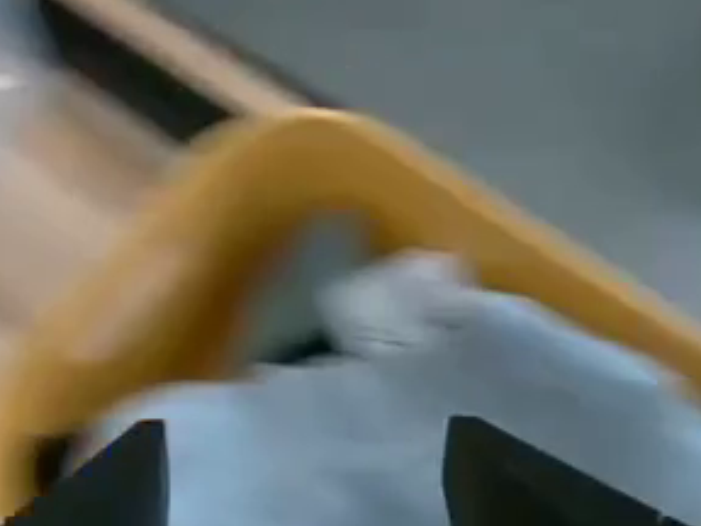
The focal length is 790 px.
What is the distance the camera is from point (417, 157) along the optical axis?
209mm

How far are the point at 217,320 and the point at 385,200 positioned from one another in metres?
0.064

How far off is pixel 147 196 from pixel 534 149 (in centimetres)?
99.7

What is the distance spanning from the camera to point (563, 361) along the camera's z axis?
6.74 inches

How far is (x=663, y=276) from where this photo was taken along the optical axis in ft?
3.757

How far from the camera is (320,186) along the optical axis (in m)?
0.228

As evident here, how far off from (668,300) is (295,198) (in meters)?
1.006

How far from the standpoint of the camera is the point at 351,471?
17.5 centimetres

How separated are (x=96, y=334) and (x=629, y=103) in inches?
46.37

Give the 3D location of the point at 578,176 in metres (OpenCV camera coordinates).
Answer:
(0.322, -0.122, 1.202)

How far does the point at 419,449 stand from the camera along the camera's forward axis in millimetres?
175

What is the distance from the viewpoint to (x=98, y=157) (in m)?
0.296

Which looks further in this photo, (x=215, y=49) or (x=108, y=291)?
(x=215, y=49)

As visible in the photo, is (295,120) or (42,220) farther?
(42,220)

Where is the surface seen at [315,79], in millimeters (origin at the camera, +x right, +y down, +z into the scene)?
(-60, -287, 1262)

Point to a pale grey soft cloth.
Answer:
(427, 480)

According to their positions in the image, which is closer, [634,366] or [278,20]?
[634,366]

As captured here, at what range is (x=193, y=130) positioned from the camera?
0.966 feet

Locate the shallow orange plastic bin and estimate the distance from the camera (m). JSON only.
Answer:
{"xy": [254, 181], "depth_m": 0.221}
